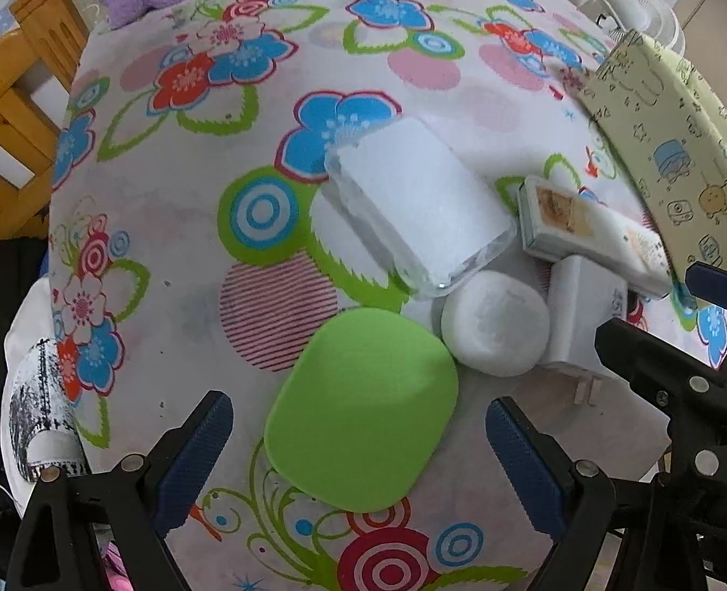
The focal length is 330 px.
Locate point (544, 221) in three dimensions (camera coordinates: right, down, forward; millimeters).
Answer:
(92, -38, 146)

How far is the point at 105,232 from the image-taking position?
155 millimetres

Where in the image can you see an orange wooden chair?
(16, 130)

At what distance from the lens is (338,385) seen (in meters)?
0.141

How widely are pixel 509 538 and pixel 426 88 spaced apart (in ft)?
0.932

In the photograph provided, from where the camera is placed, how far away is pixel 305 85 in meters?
0.188

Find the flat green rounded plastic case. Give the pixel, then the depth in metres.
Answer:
[362, 411], 0.140 metres

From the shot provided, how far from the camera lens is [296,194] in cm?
16.7

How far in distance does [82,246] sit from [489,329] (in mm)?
238

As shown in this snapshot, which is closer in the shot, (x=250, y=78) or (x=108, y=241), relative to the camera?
(x=108, y=241)

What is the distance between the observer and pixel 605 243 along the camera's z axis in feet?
0.479

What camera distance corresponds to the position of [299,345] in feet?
0.489

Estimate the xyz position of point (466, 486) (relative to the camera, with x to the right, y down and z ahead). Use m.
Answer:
(0.051, 0.093, 0.137)

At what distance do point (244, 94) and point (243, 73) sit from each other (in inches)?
1.09

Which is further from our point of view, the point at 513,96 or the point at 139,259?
the point at 513,96

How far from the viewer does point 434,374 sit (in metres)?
0.144

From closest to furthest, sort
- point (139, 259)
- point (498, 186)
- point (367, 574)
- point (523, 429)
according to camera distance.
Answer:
point (523, 429)
point (367, 574)
point (139, 259)
point (498, 186)

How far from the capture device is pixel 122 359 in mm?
140

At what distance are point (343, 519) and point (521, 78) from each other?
1.084ft
